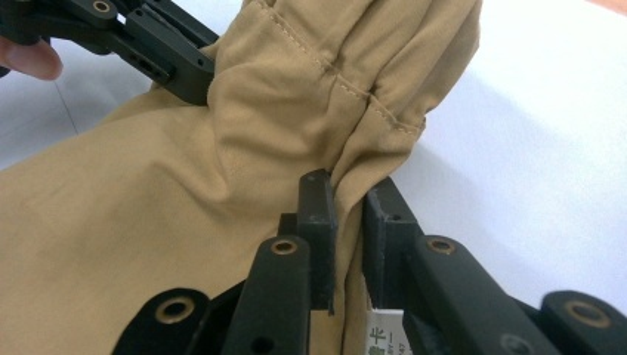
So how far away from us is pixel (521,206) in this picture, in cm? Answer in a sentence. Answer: That's 14.1 cm.
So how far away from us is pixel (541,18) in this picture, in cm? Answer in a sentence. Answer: That's 19.9 cm.
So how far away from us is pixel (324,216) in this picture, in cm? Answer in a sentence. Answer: That's 7.8 cm.
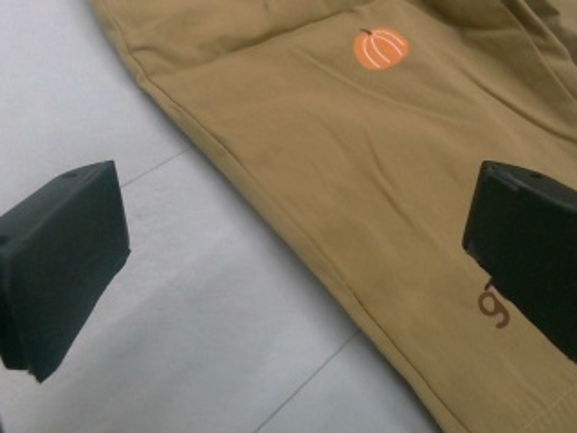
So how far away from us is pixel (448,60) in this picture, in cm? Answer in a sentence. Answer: That's 20.5 cm.
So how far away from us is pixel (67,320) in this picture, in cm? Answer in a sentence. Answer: That's 7.0 cm.
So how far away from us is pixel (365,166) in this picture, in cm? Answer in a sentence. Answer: That's 16.1 cm.
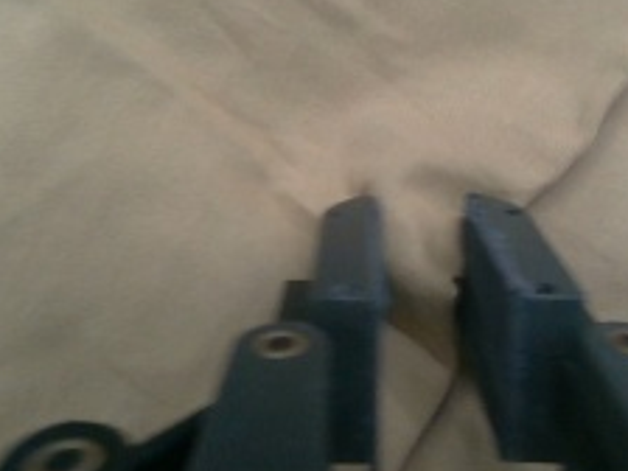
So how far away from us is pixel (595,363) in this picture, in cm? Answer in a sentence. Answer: That's 6.3 cm.
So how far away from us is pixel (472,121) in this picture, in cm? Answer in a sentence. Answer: That's 9.9 cm.
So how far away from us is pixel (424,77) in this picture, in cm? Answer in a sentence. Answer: That's 10.2 cm.
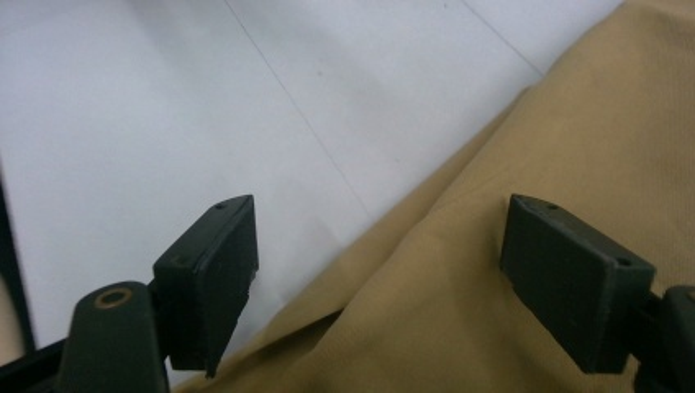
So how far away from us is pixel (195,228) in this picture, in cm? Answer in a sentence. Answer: That's 7.8 cm.
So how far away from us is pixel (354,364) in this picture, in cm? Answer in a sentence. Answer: That's 8.2 cm.
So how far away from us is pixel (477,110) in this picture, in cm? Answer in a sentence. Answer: That's 14.2 cm.
